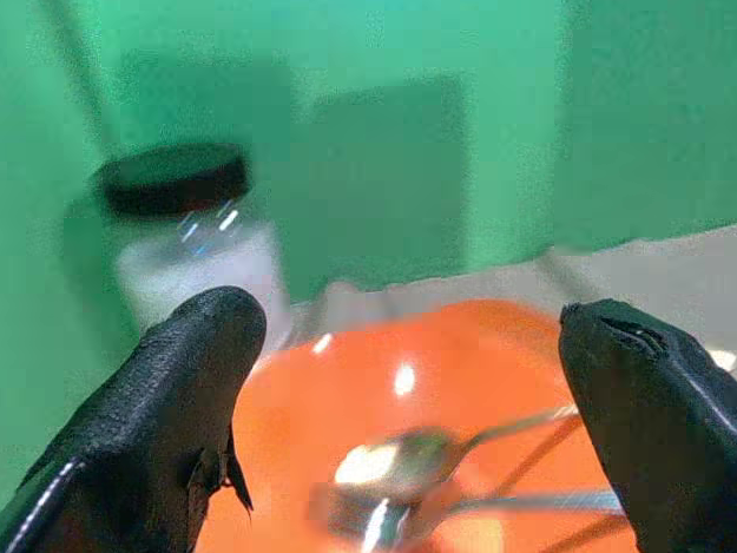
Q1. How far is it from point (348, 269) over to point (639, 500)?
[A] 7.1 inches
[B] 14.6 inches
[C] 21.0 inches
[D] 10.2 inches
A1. B

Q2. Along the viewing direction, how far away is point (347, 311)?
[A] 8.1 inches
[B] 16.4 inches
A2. B

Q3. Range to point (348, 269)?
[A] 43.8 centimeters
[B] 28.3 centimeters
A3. A

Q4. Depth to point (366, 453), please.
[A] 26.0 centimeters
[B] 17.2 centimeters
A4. A

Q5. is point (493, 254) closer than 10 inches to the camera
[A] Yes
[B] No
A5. B

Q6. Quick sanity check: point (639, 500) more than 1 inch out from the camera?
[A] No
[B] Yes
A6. B

